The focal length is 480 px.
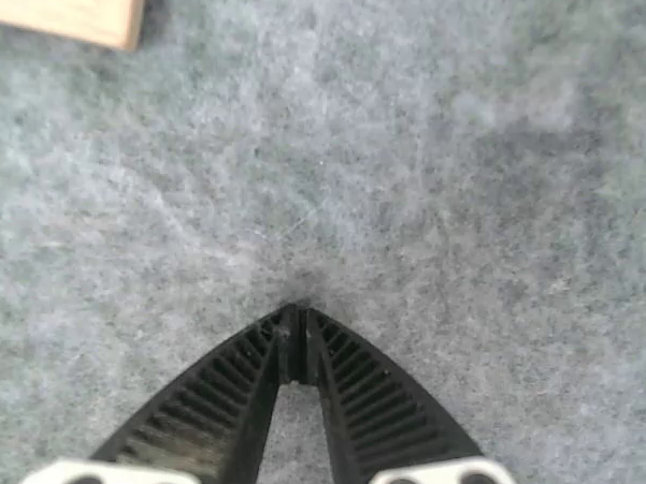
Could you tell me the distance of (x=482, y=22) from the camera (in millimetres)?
106

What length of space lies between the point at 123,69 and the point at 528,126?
90mm

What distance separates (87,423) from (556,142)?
0.132 m

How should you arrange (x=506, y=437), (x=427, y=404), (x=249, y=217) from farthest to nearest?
(x=506, y=437) > (x=249, y=217) > (x=427, y=404)

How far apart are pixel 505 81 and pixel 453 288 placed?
50 millimetres

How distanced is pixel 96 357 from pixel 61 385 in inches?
0.44

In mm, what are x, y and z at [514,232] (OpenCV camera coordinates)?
(47, -2, 118)

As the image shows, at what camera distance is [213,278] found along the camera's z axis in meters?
0.115

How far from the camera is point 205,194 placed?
0.362 feet

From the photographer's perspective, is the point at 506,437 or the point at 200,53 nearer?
the point at 200,53

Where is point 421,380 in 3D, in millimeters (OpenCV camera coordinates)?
(26, 36, 127)

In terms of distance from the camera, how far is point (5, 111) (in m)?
0.103

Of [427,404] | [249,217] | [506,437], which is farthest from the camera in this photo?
[506,437]

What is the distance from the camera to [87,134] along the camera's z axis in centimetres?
10.5

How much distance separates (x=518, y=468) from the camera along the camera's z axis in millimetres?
136

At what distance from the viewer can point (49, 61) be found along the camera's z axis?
101 millimetres

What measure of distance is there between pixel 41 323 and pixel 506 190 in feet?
0.373

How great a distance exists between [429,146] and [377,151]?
12 millimetres

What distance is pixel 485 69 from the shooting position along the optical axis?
0.108 meters

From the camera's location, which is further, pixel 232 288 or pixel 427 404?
pixel 232 288

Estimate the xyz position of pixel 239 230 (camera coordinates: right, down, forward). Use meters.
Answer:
(-0.019, -0.003, 0.113)

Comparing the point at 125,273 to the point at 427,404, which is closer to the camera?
the point at 427,404

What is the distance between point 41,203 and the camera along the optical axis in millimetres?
108
